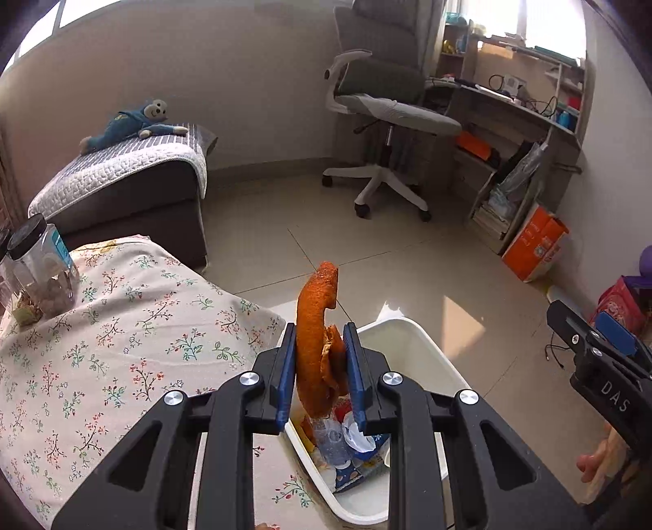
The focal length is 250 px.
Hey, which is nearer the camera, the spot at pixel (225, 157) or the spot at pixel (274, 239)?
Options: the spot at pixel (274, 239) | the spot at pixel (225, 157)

the spot at pixel (274, 239)

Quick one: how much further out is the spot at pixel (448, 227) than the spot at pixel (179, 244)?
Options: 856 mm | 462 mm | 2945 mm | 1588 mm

462 mm

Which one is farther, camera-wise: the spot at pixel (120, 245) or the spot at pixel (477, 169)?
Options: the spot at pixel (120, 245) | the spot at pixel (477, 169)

the spot at pixel (477, 169)

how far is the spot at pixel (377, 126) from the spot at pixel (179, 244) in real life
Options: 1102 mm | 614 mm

1102 mm

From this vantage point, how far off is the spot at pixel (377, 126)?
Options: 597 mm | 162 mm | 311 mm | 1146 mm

1146 mm

